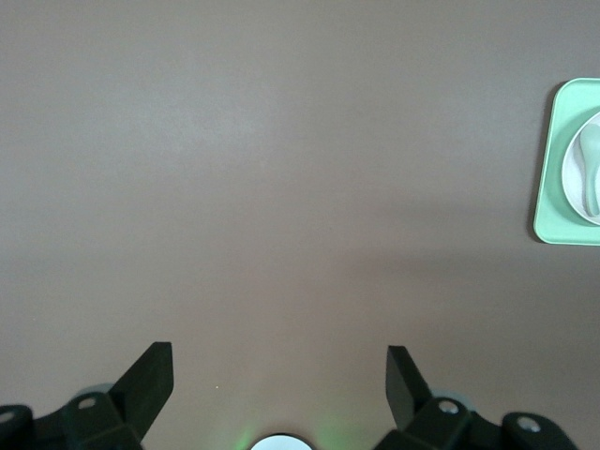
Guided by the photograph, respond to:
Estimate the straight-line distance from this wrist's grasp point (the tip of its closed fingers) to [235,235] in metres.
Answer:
0.489

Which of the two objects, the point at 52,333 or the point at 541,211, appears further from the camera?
the point at 52,333

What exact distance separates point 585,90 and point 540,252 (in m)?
0.268

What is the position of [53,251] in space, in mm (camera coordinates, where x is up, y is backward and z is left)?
(-41, -656, 453)

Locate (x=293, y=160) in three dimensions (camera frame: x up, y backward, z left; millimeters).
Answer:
(115, -611, 15)

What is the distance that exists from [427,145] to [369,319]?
1.044 ft

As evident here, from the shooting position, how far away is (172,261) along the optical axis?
2.135 ft

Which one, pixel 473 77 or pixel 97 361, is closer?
pixel 473 77

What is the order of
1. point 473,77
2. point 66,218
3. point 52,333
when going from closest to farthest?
1. point 473,77
2. point 66,218
3. point 52,333

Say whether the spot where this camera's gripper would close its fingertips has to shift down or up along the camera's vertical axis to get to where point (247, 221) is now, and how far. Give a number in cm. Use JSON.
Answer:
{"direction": "up", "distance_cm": 7.5}

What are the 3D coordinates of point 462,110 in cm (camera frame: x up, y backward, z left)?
(19.3, -58.6, -25.9)

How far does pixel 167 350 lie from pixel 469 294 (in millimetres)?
612

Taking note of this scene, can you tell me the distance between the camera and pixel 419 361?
0.669m

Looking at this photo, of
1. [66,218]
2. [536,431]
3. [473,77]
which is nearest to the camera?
[536,431]

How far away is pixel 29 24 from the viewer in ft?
1.919

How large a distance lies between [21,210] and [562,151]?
93.3 cm

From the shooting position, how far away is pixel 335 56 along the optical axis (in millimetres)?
578

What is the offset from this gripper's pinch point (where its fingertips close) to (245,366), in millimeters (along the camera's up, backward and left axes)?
(-196, -519, 99)

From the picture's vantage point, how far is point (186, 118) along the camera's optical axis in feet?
1.982

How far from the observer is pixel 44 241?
0.653 meters

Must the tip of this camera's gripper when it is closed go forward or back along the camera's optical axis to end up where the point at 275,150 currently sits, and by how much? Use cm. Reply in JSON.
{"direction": "forward", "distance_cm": 44.4}

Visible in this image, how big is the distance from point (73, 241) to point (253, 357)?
0.390 metres

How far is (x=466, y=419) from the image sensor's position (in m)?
0.100

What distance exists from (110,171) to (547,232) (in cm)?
75.6

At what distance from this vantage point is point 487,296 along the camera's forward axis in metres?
0.642

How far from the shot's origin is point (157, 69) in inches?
23.27
